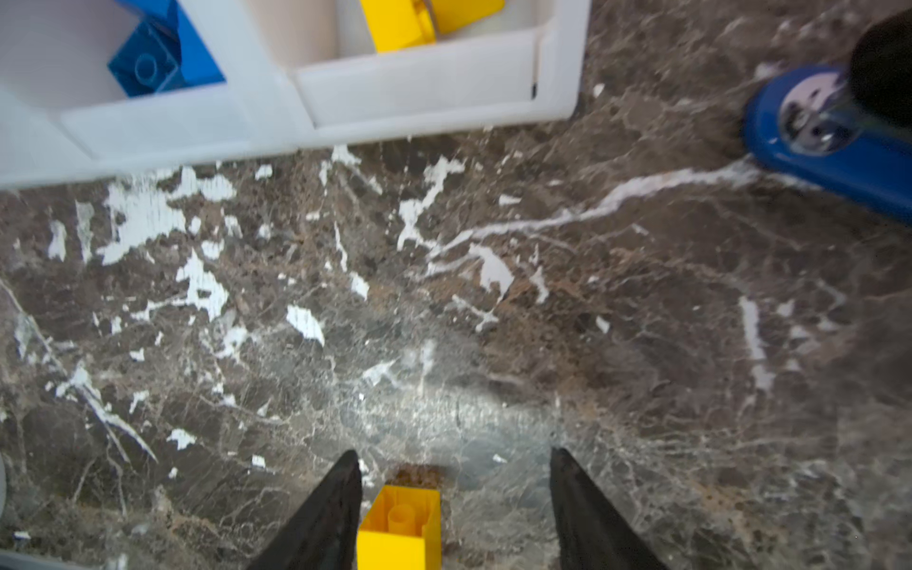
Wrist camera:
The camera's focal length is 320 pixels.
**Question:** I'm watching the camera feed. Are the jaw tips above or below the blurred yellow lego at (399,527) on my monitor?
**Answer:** above

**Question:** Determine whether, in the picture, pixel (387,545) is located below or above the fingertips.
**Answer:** below

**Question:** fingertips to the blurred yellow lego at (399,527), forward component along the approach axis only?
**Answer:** 0.8in

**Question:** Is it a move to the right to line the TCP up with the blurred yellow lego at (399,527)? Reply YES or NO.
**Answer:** NO

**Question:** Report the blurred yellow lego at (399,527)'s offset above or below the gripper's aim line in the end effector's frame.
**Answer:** down 2.7in

